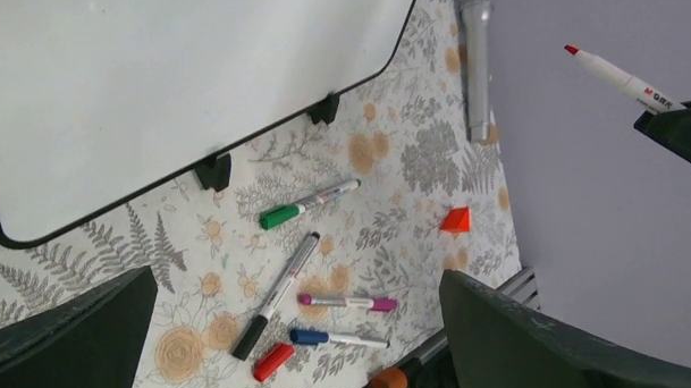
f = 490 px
Prompt: is the gripper right of the whiteboard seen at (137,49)
Return JSON.
Response: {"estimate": true}

Prompt: sideways move needed to align with the white marker seen at (655,100), in cm? Round it. Return JSON. Use signs: + is right.
Response: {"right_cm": 18}

Prompt: Find the distance between the white marker seen at (655,100) and the camera. (Unit: cm) Round it. Return JSON.
Response: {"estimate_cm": 24}

